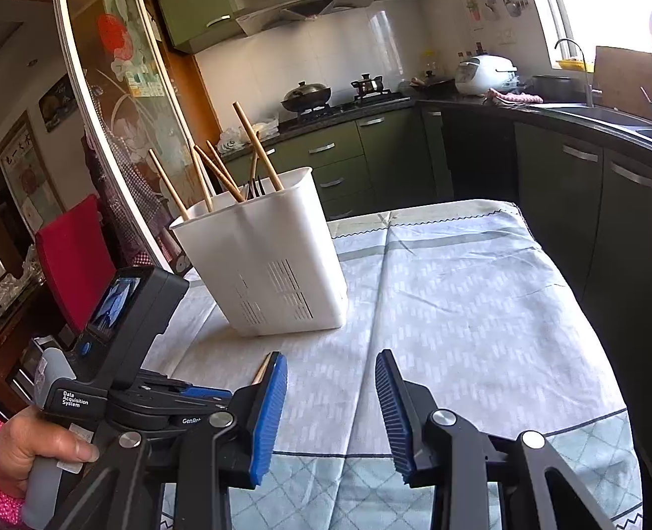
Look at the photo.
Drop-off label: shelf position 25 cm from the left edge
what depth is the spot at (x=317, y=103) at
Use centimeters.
about 172.1 cm
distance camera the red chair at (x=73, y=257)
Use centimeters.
about 82.8 cm
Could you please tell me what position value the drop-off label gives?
25 cm
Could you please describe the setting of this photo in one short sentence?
It is a kitchen with green cabinets and a cloth-covered table.
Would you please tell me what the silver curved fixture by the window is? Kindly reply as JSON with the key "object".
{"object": "faucet"}
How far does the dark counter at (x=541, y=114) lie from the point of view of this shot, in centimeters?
about 64.6 cm
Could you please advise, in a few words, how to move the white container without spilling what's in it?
Keep it upright and lift gently.
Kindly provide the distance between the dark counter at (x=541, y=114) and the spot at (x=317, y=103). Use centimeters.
about 138.4 cm
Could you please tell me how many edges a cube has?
12 edges
